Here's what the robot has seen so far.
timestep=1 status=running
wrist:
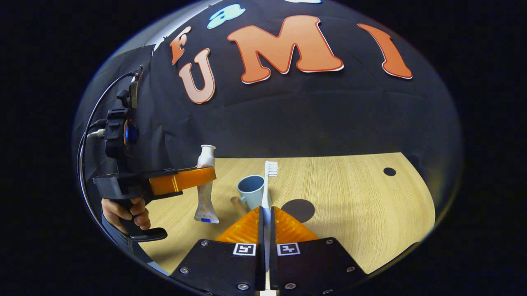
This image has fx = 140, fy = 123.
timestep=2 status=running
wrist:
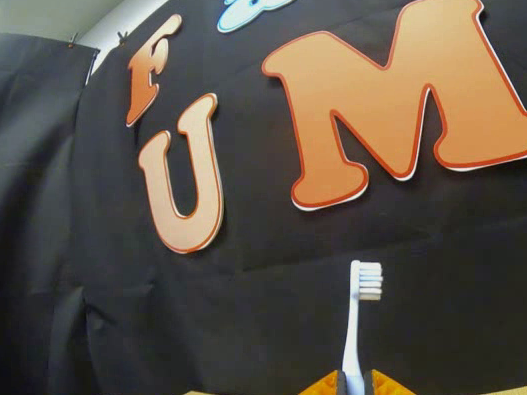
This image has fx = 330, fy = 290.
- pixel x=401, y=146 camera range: 35.4 cm.
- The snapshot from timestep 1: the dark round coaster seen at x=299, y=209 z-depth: 28.9 cm.
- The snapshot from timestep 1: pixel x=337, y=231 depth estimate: 19.0 cm.
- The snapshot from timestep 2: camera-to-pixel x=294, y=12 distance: 47.1 cm.
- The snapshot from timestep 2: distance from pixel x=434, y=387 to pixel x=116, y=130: 94.7 cm.
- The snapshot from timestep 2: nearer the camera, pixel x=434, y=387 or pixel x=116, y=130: Pixel x=434, y=387.
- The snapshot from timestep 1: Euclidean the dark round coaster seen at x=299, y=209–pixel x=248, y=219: 22.2 cm.
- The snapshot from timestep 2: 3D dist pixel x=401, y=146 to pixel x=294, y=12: 34.5 cm.
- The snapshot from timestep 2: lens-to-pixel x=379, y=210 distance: 37.5 cm.
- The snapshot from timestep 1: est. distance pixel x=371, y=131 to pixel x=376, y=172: 17.1 cm.
